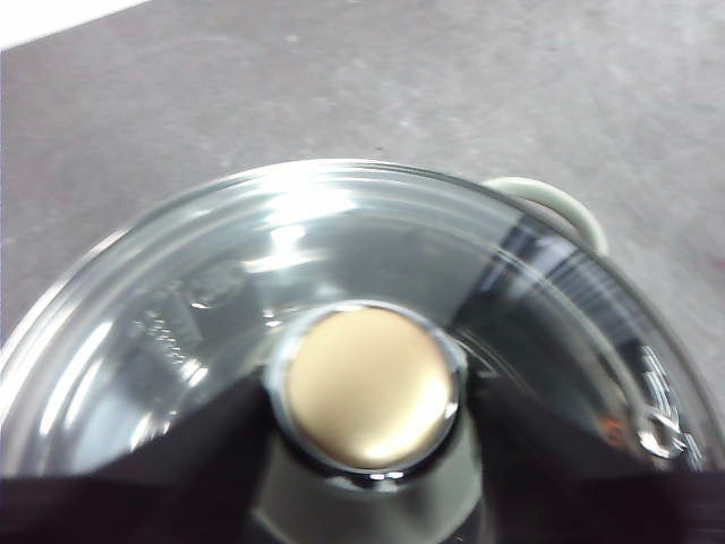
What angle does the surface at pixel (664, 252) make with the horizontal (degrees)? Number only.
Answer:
0
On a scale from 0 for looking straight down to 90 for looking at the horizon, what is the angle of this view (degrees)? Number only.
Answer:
32
